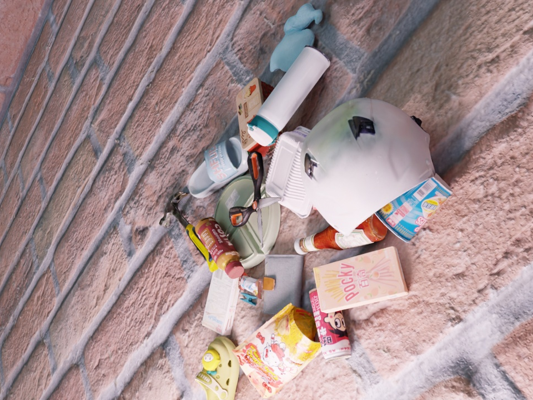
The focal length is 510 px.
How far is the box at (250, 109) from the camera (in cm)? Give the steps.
Endpoints: (255, 77), (252, 151)
Physical size ~ 17.1 cm
Size in the image = sqrt((255 - 252)**2 + (151 - 77)**2) = 74 px
Distance = focal length * physical size / size in the image = 510 * 17.1 / 74 = 117.9 cm
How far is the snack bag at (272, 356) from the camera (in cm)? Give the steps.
Endpoints: (246, 376), (314, 320)
Physical size ~ 17.9 cm
Size in the image = sqrt((314 - 246)**2 + (376 - 320)**2) = 88 px
Distance = focal length * physical size / size in the image = 510 * 17.9 / 88 = 103.7 cm
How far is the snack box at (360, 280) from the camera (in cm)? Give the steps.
Endpoints: (317, 293), (402, 270)
Physical size ~ 15.9 cm
Size in the image = sqrt((402 - 317)**2 + (293 - 270)**2) = 88 px
Distance = focal length * physical size / size in the image = 510 * 15.9 / 88 = 92.1 cm
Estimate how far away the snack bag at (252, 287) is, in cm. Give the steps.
Endpoints: (238, 278), (262, 290)
Physical size ~ 6.1 cm
Size in the image = sqrt((262 - 238)**2 + (290 - 278)**2) = 27 px
Distance = focal length * physical size / size in the image = 510 * 6.1 / 27 = 115.2 cm
